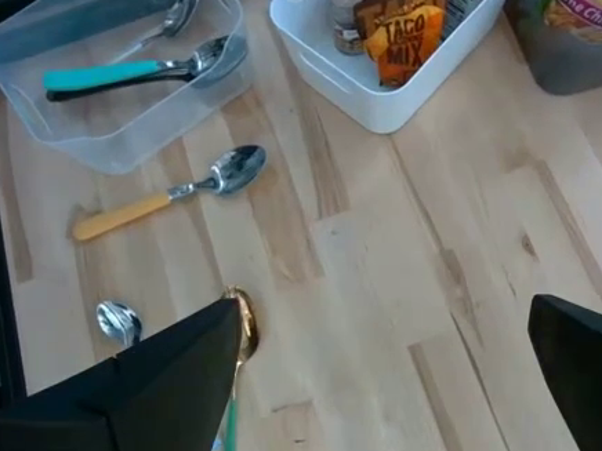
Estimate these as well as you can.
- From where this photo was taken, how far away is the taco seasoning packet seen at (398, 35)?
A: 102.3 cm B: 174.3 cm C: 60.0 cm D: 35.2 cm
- D
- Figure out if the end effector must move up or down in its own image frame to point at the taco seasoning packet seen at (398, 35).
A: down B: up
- B
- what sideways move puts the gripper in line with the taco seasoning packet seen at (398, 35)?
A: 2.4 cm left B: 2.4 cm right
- B
